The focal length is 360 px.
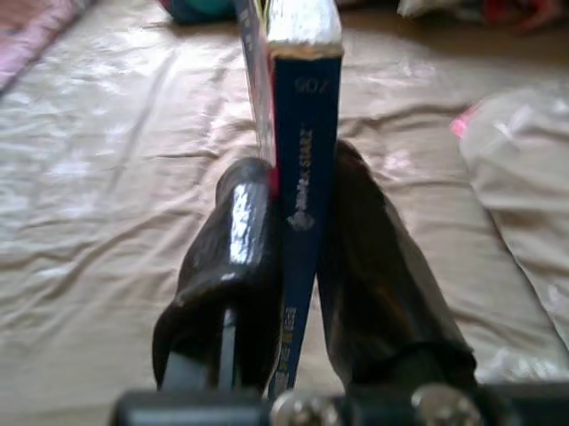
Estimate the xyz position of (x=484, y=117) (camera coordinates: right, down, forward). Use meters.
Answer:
(0.279, -0.126, 0.483)

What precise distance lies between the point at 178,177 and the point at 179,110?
185 mm

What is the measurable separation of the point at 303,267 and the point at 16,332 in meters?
0.477

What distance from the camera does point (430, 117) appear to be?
1.993ft

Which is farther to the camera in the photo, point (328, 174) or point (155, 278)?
point (155, 278)

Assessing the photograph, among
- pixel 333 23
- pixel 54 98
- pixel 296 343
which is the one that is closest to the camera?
pixel 333 23

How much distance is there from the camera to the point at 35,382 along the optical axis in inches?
14.80

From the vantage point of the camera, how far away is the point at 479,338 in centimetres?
36.2

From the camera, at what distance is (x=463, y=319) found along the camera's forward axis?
37.8 centimetres

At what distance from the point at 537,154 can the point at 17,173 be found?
2.521 ft

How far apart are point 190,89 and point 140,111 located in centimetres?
11.1

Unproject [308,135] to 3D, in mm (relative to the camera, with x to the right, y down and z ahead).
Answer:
(5, -13, 61)

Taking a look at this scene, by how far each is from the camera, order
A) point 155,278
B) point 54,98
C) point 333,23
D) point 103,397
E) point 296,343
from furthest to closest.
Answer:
1. point 54,98
2. point 155,278
3. point 103,397
4. point 296,343
5. point 333,23

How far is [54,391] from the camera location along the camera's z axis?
1.209ft

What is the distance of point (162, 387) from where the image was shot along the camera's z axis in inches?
2.54

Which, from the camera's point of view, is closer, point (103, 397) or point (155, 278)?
point (103, 397)

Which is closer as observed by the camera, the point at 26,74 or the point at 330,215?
the point at 330,215

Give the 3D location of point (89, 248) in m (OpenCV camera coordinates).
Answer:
(-0.266, 0.054, 0.488)

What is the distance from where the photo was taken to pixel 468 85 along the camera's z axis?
2.135 feet

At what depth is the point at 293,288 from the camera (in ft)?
0.293

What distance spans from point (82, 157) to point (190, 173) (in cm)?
21.0

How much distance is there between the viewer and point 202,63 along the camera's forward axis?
791 mm

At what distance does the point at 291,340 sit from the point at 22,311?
46.0 cm
